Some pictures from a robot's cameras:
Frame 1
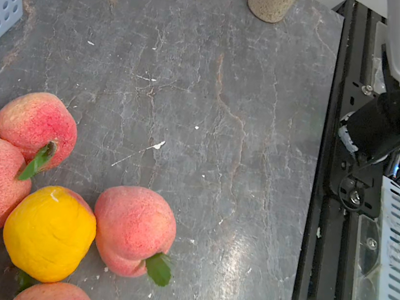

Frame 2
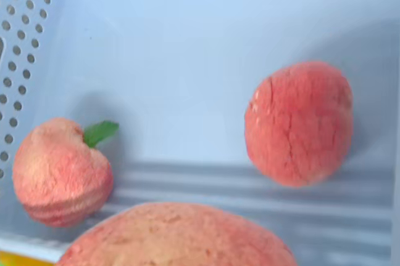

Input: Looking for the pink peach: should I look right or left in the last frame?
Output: right
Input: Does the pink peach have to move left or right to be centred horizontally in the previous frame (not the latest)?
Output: right
